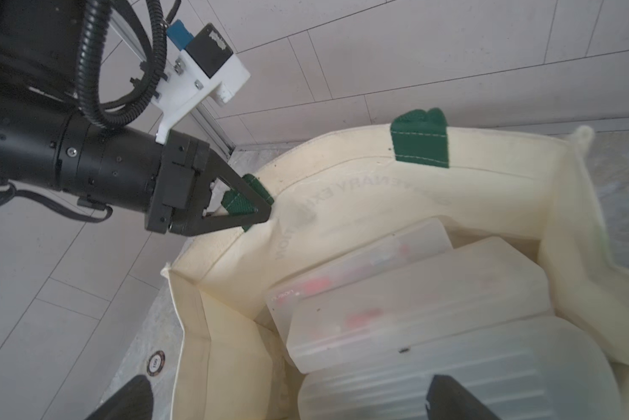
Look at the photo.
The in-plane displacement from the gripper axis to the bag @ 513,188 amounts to 143 mm to the right and 23 mm up.
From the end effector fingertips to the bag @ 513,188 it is 184 mm.
